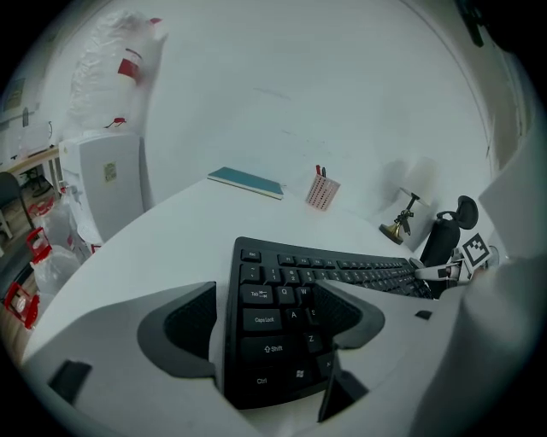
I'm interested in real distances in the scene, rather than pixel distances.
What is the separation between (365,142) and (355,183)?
16.7 centimetres

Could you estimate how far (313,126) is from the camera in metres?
0.374

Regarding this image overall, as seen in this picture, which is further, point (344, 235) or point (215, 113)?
point (215, 113)

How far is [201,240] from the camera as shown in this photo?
0.146 metres

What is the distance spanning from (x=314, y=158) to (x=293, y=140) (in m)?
0.099

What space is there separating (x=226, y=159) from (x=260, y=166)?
125 millimetres

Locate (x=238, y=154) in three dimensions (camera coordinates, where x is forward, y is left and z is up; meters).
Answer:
(0.422, 0.120, 0.224)

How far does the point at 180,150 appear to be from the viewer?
0.404m

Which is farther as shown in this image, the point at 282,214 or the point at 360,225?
the point at 360,225

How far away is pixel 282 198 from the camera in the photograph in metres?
0.358

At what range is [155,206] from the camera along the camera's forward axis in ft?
0.523

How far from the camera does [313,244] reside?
22.1 centimetres

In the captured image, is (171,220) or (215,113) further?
(215,113)

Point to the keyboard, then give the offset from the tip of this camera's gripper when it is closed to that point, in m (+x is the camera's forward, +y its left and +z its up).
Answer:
[342, 268], offset (0.008, -0.063, 0.001)

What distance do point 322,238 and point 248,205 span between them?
168 mm

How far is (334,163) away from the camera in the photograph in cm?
43.3

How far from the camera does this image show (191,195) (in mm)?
220

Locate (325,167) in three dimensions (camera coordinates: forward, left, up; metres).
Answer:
(0.442, -0.195, 0.187)
